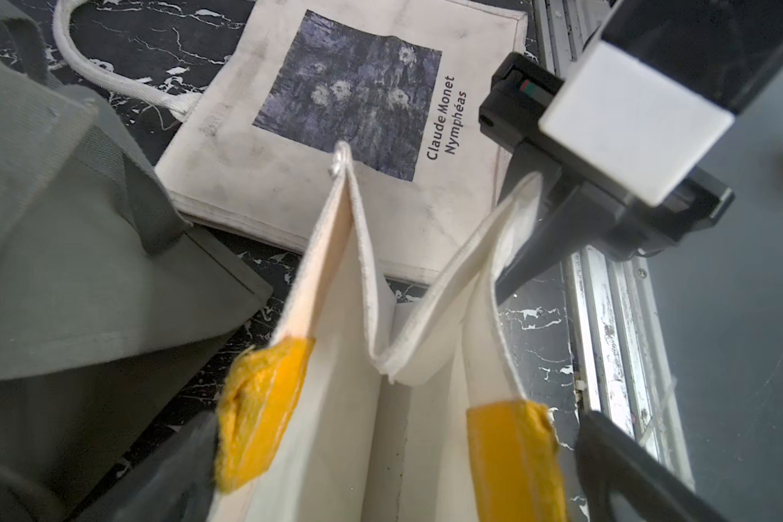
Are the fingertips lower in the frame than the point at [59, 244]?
yes
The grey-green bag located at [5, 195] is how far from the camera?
11.3 cm
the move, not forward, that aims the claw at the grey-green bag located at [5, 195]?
left 12.3 cm; up 4.5 cm
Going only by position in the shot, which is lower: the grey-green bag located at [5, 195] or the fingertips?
the fingertips
